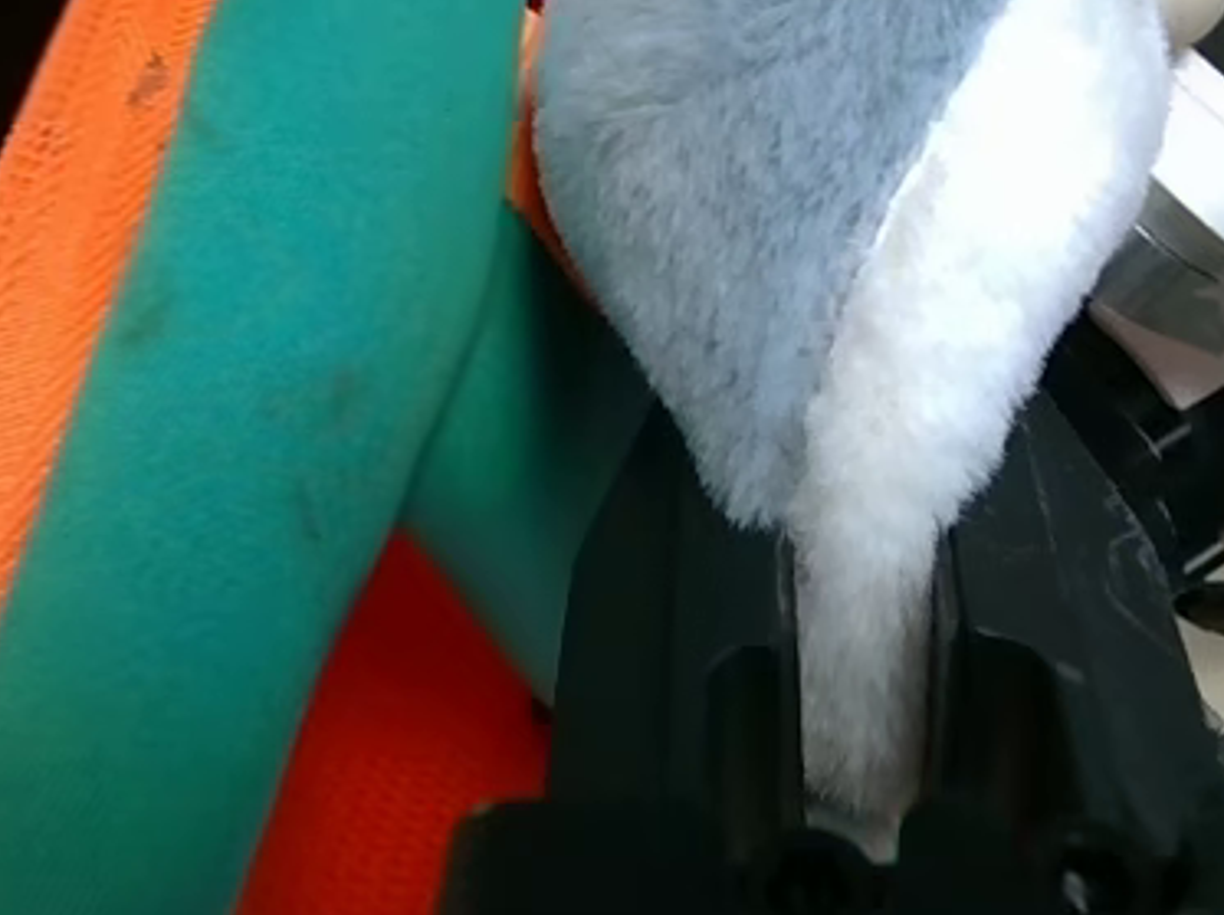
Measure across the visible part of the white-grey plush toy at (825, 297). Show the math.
True span ≈ 4.0 cm
Endpoints: (544, 189), (1037, 379)
Span in pixels = √((1037 - 544)² + (379 - 189)²) = 528 px
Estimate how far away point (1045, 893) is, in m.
0.061
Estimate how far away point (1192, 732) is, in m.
0.072
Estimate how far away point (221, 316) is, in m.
0.096
